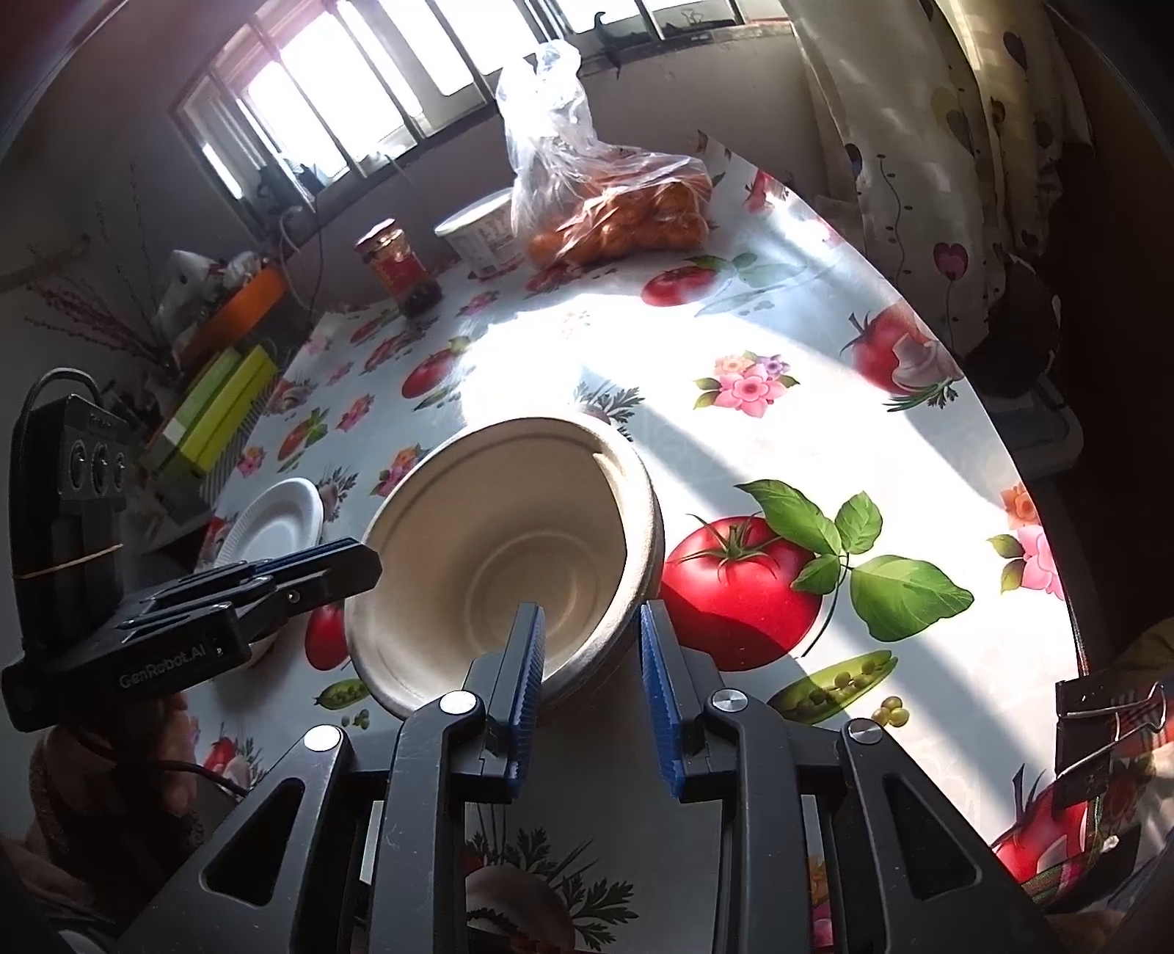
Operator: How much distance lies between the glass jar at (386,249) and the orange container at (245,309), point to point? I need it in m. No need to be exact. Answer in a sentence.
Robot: It comes to 0.44 m.
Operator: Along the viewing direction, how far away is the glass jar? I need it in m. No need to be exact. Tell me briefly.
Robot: Roughly 0.47 m.
